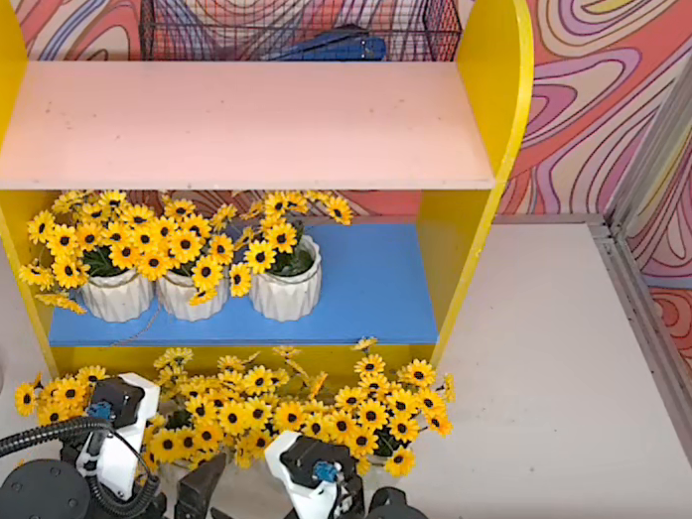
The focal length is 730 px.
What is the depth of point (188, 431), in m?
0.822
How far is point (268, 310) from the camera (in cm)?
90.3
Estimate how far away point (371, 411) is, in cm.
82.4
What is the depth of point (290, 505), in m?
0.595
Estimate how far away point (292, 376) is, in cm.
88.3
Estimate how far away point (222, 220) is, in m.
0.876
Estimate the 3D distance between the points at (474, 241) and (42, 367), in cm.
55.2
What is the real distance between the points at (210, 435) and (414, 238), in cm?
39.2
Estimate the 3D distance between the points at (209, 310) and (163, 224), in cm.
14.9
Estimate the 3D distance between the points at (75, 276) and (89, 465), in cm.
30.0
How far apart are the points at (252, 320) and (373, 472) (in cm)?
23.8
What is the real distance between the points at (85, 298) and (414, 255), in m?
0.439
